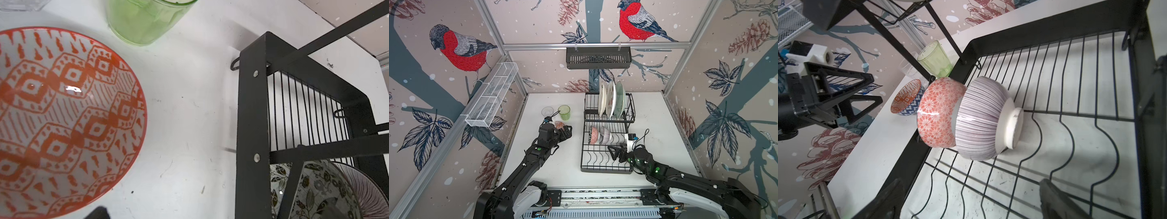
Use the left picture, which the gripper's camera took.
Prompt: Is the orange-patterned bowl seen at 28,123 sitting left or right of the fingertips?
(A) left
(B) right
Response: A

